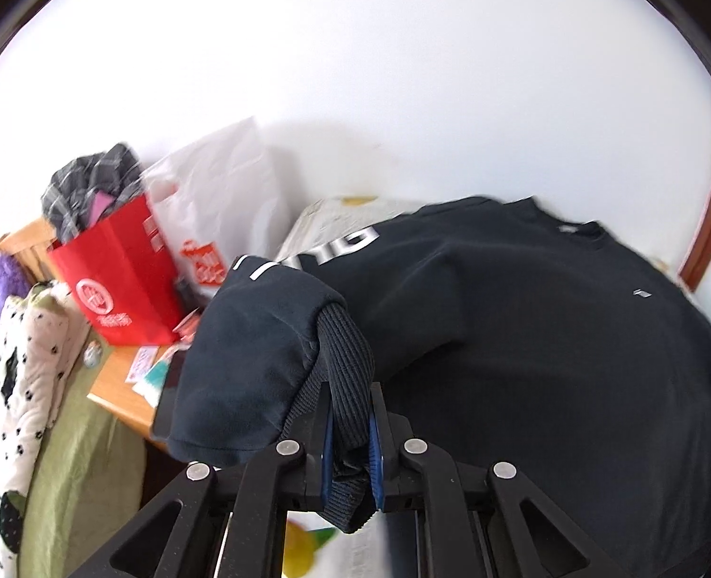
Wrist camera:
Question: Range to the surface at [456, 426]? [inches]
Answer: ~7.4 in.

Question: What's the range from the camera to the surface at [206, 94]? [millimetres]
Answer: ~384 mm.

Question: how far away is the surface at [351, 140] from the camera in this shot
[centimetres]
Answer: ~43.7 cm.

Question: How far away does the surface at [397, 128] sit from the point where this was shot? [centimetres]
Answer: ~41.4 cm.

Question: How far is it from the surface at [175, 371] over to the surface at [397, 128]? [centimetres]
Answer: ~50.5 cm.

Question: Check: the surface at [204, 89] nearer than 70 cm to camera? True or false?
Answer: True.

